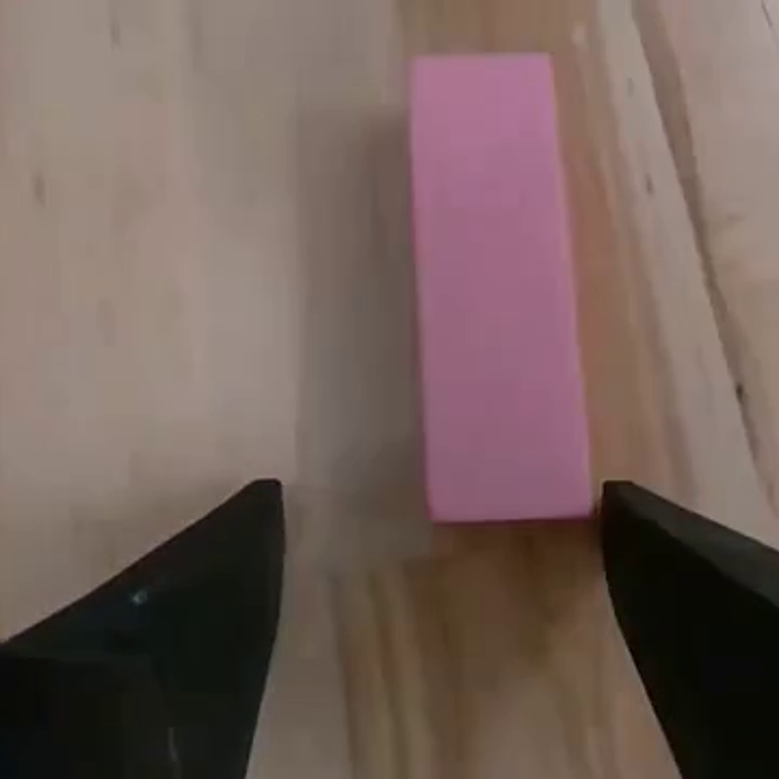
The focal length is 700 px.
What gripper opening do I need for the pink block, in cm? A rough figure will do. Reply in plain English.

The real width of the pink block is roughly 2 centimeters.

Give me a length estimate for the pink block. (Unit: cm) A rough figure will do. Reply in plain English.

The longest measurement of the pink block is around 7 centimeters.

